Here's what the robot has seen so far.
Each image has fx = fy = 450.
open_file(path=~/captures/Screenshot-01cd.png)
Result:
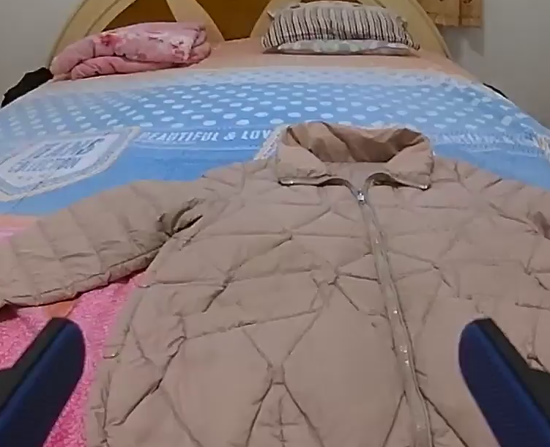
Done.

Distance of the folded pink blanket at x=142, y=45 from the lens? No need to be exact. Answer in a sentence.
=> The z-distance from the camera to the folded pink blanket at x=142, y=45 is 145 cm.
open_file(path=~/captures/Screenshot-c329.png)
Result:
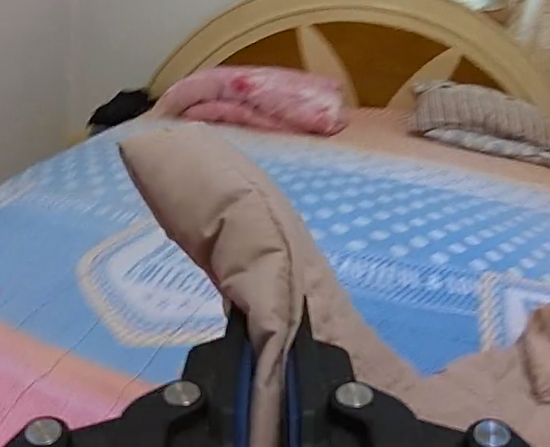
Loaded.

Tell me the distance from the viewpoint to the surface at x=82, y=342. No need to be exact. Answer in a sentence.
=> The estimated depth of the surface at x=82, y=342 from the camera is 45 cm.
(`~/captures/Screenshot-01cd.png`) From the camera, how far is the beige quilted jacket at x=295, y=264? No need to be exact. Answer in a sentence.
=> The range from the camera to the beige quilted jacket at x=295, y=264 is 46 cm.
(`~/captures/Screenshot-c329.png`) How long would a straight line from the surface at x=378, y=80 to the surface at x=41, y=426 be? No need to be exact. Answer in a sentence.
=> Between the surface at x=378, y=80 and the surface at x=41, y=426, the distance is 180 cm.
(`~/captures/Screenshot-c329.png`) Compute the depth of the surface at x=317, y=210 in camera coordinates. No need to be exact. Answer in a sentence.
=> The camera sees the surface at x=317, y=210 at a depth of 83 cm.
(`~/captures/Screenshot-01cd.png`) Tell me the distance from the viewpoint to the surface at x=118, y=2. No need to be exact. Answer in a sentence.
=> The scene depth at the surface at x=118, y=2 is 183 cm.
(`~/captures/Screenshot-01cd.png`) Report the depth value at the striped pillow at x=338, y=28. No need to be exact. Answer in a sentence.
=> Seen from the camera, the striped pillow at x=338, y=28 lies at a depth of 164 cm.
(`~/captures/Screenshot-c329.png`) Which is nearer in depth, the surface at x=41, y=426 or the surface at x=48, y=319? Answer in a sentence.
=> Of the surface at x=41, y=426 and the surface at x=48, y=319, nearest the camera position is the surface at x=41, y=426.
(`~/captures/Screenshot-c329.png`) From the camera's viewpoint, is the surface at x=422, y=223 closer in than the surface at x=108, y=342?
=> No.
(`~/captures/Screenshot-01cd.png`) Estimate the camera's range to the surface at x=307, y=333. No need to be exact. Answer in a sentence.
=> The surface at x=307, y=333 is at a depth of 38 cm.
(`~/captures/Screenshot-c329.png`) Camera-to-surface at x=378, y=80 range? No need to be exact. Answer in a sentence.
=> The z-distance from the camera to the surface at x=378, y=80 is 170 cm.
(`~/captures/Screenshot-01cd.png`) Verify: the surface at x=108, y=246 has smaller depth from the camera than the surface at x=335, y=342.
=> No.
